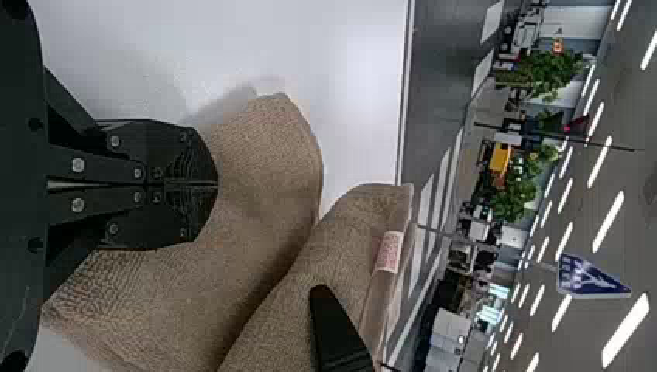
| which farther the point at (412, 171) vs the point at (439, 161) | the point at (439, 161) |
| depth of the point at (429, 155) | 4.5 meters |
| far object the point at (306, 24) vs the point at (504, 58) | the point at (504, 58) |
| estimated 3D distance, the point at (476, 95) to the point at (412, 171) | 3.5 meters |
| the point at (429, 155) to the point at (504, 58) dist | 5.3 meters |
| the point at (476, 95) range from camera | 6.5 meters |
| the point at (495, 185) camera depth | 9.8 meters |
